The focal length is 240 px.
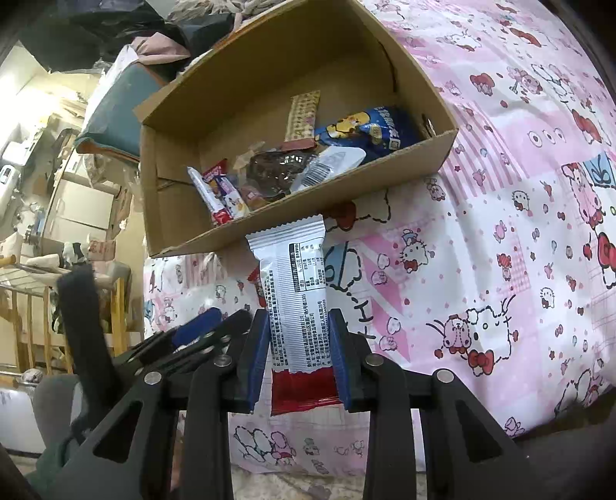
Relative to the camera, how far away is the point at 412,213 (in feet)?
0.612

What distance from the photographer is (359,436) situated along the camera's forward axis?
0.513 feet

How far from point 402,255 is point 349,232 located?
0.178ft

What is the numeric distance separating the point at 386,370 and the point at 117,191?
3086 millimetres

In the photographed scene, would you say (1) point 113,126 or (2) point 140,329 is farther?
(2) point 140,329

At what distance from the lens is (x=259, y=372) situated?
0.080 metres

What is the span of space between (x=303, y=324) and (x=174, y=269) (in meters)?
0.282

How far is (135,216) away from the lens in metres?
1.634

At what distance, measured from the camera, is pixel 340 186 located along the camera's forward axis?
0.149 metres

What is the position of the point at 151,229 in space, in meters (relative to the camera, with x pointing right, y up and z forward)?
(-0.157, 0.028, 0.218)

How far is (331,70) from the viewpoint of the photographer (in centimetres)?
21.6

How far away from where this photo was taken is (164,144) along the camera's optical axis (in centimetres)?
25.3

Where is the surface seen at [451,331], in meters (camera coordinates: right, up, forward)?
(0.115, -0.057, 0.146)

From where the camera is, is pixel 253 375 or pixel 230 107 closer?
pixel 253 375

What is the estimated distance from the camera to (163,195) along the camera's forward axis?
24.2cm

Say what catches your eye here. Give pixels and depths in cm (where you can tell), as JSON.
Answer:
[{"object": "teal cushion", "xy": [112, 112]}, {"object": "tan bar", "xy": [303, 115], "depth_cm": 21.4}, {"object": "dark wrapper", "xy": [277, 169], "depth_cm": 20.9}, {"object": "blue bag", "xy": [366, 130], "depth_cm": 16.9}, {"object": "pink cartoon-cat cloth", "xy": [500, 230], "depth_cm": 13.7}, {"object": "wooden rack", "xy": [119, 317], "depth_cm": 117.0}]

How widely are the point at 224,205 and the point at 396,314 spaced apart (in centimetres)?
21.2

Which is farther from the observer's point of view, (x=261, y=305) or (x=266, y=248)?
(x=261, y=305)
